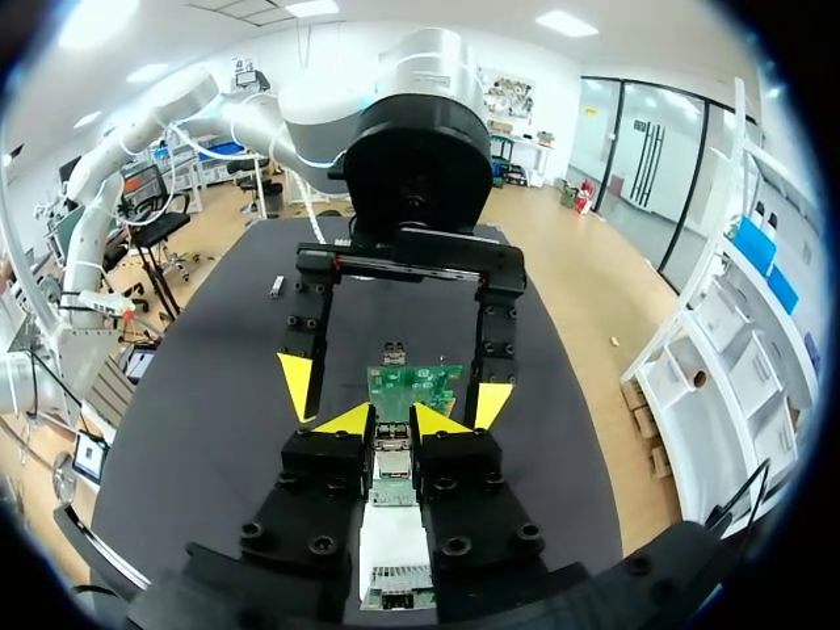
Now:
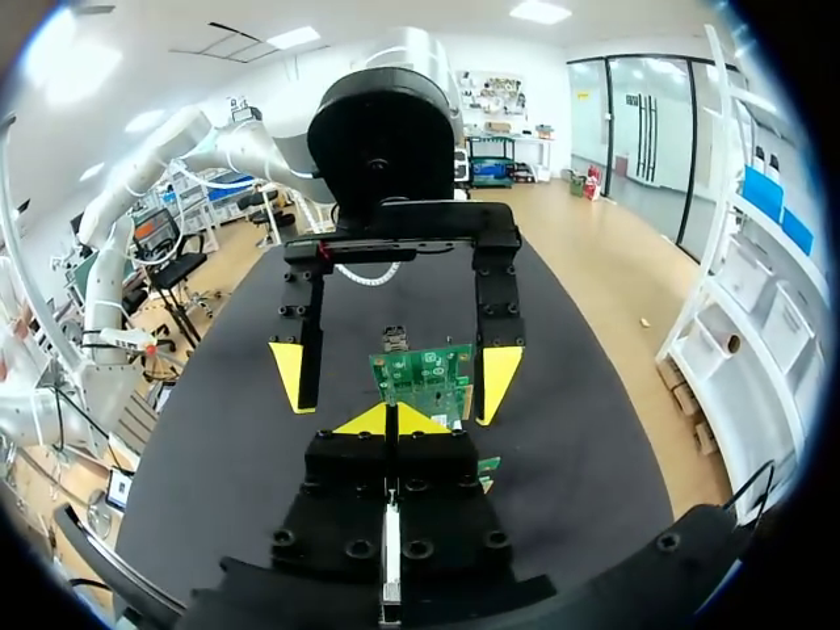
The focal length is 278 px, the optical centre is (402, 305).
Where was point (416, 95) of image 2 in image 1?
[471, 143]
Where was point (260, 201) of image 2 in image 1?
[250, 167]
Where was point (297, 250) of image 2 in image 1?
[310, 259]
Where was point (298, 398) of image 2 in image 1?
[305, 409]
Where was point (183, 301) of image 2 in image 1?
[161, 261]
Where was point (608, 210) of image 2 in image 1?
[595, 226]
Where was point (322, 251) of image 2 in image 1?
[335, 263]
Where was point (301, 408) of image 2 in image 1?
[306, 418]
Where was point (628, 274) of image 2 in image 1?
[605, 292]
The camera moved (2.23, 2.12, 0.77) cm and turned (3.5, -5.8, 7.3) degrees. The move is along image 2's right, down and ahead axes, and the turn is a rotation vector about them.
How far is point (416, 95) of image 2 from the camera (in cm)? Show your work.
Match in image 1: (471, 143)
Lens distortion: too large to triangulate
Depth ≈ 8.4 cm
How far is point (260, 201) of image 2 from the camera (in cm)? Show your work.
Match in image 1: (250, 167)
Lens distortion: too large to triangulate
Depth ≈ 241.8 cm
